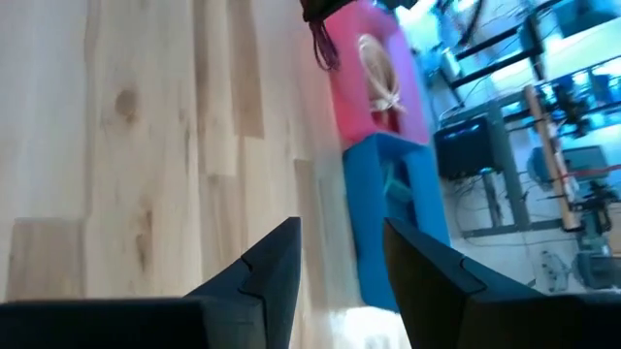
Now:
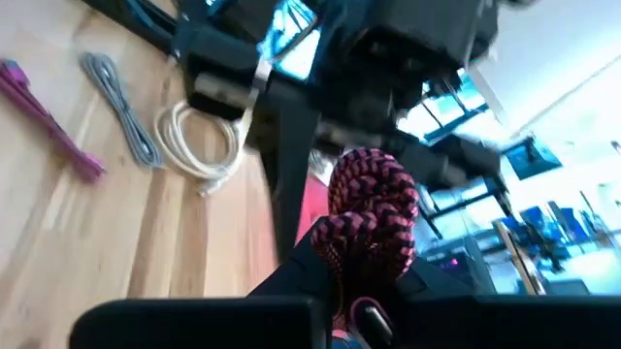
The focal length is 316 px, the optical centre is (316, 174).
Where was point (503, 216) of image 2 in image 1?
[534, 81]
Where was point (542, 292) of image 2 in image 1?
[559, 154]
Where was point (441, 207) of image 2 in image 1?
[466, 73]
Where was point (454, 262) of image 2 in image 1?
[475, 128]
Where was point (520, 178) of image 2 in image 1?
[564, 36]
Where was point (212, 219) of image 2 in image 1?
[257, 19]
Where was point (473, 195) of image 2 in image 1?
[505, 57]
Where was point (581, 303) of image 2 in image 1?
on the gripper
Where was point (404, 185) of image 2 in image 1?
moved
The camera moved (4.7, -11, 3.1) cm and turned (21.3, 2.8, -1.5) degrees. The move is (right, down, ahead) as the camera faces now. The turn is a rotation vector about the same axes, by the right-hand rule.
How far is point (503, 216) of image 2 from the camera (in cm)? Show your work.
Same point in image 1: (534, 81)
Lens distortion: small
Without the rotation = (534, 81) rotated by (-21.3, -2.8, 1.5) degrees = (506, 207)
Shift in y = 207 − 216 = -9 px, too small to triangulate
Depth ≈ 338.1 cm
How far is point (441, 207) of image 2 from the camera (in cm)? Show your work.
Same point in image 1: (466, 73)
Lens distortion: small
Without the rotation = (466, 73) rotated by (-21.3, -2.8, 1.5) degrees = (442, 198)
Shift in y = 198 − 207 = -9 px, too small to triangulate
Depth ≈ 371.2 cm
